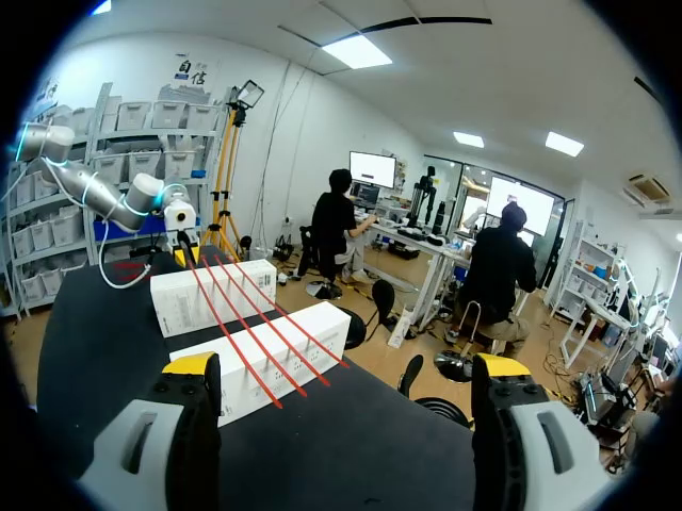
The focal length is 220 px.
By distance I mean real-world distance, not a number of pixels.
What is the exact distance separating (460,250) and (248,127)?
8.347 ft

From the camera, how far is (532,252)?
1.021m

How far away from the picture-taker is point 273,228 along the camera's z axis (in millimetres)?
2923

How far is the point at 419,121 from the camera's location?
12.103 ft

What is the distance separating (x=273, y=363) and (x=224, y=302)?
0.731ft

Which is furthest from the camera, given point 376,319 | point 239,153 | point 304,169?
point 304,169

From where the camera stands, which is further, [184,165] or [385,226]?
[385,226]

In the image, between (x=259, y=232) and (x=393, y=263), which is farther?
(x=393, y=263)

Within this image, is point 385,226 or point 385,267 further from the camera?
point 385,267

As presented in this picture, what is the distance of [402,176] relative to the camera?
4.995 meters

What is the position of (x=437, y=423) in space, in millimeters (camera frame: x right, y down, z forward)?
(152, 273, 281)

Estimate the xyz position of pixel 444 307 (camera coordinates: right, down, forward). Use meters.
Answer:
(1.123, 0.533, 2.361)

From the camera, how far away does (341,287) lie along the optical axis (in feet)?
7.893

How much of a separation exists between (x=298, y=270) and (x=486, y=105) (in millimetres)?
3188

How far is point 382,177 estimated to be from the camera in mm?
2372

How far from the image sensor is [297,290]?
7.167 feet

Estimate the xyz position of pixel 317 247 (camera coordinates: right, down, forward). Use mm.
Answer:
(-257, -113, 1930)

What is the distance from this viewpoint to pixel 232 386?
0.214 metres

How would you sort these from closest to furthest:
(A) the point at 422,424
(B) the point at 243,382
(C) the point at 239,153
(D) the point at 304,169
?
(B) the point at 243,382
(A) the point at 422,424
(C) the point at 239,153
(D) the point at 304,169

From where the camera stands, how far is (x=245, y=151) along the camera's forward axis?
2.181m

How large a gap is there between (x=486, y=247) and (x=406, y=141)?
4463mm

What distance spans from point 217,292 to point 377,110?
172.29 inches

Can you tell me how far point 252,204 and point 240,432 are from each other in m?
2.710
